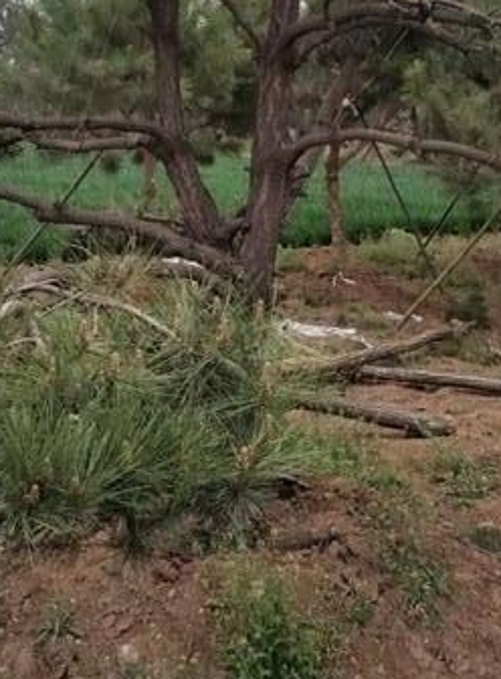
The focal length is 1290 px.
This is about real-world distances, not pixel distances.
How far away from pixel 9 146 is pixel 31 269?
6.08 ft

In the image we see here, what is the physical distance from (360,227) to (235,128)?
8.97ft

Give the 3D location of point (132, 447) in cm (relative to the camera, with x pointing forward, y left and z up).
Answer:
(247, 22, -20)

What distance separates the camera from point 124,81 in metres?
11.4

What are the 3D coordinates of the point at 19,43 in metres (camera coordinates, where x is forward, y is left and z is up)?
(9.89, 1.79, 2.28)

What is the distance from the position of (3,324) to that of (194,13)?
29.3 feet

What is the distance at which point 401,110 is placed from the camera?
1141 centimetres

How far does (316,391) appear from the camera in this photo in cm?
327

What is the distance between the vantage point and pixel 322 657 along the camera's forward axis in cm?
290

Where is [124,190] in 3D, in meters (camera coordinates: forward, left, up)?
(16.19, 1.59, 1.87)

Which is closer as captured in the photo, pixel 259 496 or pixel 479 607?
pixel 259 496

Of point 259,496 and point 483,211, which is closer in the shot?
point 259,496

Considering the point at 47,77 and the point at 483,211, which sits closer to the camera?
the point at 47,77

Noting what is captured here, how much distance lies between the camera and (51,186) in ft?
46.7

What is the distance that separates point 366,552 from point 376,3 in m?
2.55

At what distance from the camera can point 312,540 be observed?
3199 millimetres

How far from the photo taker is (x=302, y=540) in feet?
10.5

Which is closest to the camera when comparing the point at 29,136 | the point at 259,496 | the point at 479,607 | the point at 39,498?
the point at 39,498

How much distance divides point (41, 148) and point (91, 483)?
10.3 ft

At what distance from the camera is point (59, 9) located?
11.0 meters

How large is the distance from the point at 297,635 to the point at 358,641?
8.5 inches

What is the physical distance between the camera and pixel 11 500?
2365mm

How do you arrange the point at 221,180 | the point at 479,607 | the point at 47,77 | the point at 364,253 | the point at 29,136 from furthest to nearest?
the point at 221,180 > the point at 364,253 > the point at 47,77 > the point at 29,136 > the point at 479,607
